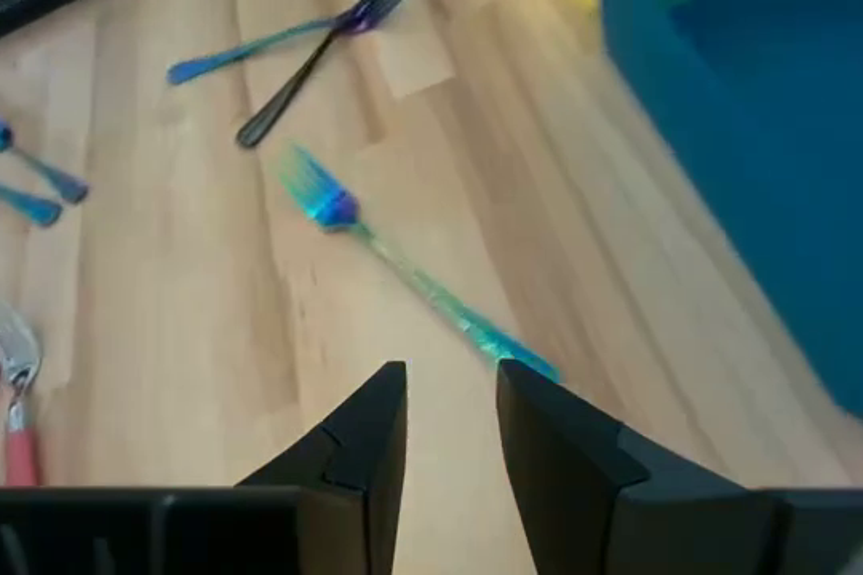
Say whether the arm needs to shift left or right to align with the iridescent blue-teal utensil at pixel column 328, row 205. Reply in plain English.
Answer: From the hand's current position, the iridescent blue-teal utensil at pixel column 328, row 205 is to the left.
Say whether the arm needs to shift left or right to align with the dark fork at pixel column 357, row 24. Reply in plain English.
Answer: From the hand's current position, the dark fork at pixel column 357, row 24 is to the left.
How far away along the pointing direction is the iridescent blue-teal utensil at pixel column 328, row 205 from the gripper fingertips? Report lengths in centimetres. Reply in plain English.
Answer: Looking down the gripper's axis, the fingertips are behind the iridescent blue-teal utensil at pixel column 328, row 205 by 19.2 centimetres.
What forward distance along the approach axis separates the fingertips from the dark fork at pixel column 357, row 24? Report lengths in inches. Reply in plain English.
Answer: Measured along the approach axis, the fingertips are short of the dark fork at pixel column 357, row 24 by 11.9 inches.
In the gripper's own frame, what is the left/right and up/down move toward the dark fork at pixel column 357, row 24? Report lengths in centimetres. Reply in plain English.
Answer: To line the gripper up with the dark fork at pixel column 357, row 24 in its own frame, it should move 4.7 centimetres left and 10.3 centimetres up.
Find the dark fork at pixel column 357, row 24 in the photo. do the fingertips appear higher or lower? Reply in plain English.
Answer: The fingertips are lower in the photo.
